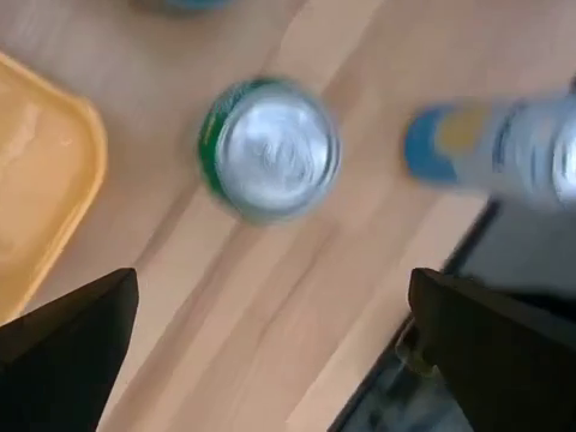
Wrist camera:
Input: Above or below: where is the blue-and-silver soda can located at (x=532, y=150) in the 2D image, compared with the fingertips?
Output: above
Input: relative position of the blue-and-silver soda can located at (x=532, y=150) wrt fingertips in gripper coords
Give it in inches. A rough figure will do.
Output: right 6in, up 1in, forward 4in
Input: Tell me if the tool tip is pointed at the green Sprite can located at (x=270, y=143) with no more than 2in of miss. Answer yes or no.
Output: yes
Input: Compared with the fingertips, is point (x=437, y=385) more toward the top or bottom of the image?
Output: bottom
